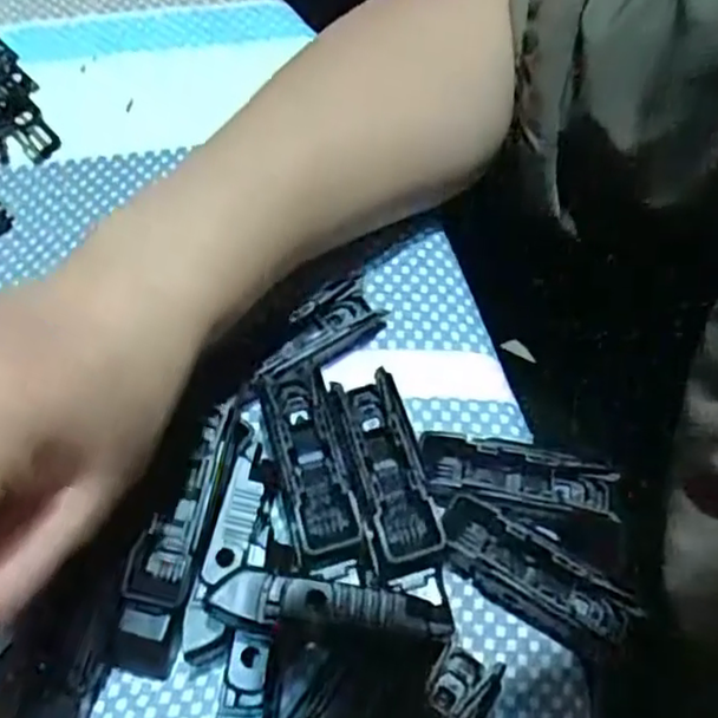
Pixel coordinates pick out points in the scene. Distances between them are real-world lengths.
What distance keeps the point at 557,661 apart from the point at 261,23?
300mm

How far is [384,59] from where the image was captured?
0.955ft

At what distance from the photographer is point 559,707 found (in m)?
0.234

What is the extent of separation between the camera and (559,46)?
0.885 ft

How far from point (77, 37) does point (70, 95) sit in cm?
3.7

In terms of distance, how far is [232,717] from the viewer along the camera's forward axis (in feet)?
0.714

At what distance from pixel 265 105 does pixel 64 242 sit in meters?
0.104

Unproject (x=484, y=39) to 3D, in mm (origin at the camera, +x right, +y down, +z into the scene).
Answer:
(48, -123, 298)

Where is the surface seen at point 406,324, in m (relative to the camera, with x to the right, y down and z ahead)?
(0.018, -0.013, 0.292)

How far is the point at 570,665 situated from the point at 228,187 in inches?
7.21

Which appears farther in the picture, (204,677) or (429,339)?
(429,339)

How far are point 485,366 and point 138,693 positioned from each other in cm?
15.8

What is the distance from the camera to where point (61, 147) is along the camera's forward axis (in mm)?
338

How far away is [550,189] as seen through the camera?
0.990ft

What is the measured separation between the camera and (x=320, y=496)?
0.819ft

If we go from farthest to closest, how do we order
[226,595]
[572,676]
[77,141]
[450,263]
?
1. [77,141]
2. [450,263]
3. [572,676]
4. [226,595]

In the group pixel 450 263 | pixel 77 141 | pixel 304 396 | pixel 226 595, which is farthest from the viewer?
pixel 77 141

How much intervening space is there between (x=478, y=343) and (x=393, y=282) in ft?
0.131

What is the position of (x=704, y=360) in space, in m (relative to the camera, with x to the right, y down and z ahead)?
(0.121, 0.001, 0.274)

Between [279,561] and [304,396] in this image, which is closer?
[279,561]

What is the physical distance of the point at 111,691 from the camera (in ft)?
0.787

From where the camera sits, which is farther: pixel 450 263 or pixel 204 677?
pixel 450 263

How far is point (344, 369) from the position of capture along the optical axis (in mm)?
290
